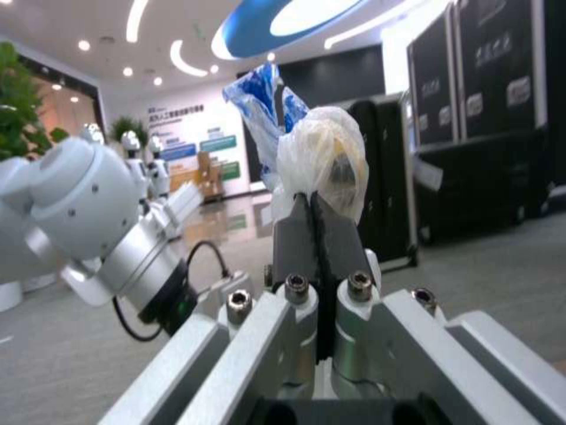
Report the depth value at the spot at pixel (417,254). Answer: 149.8 centimeters.
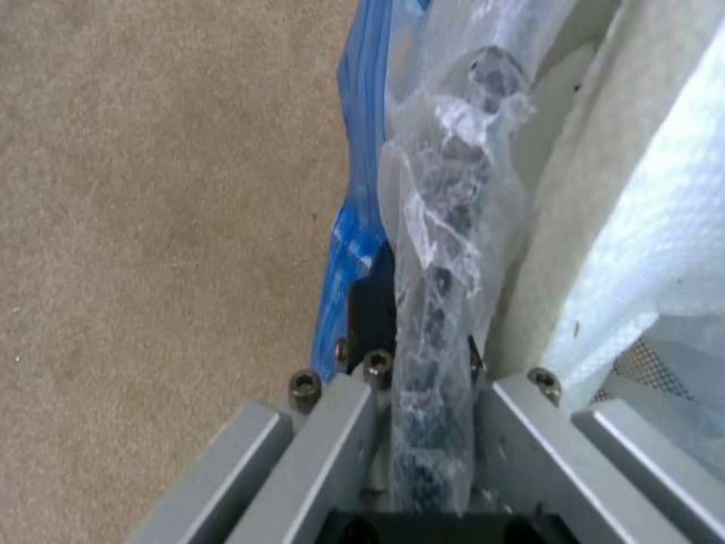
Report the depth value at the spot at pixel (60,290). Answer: 37.5 centimeters.
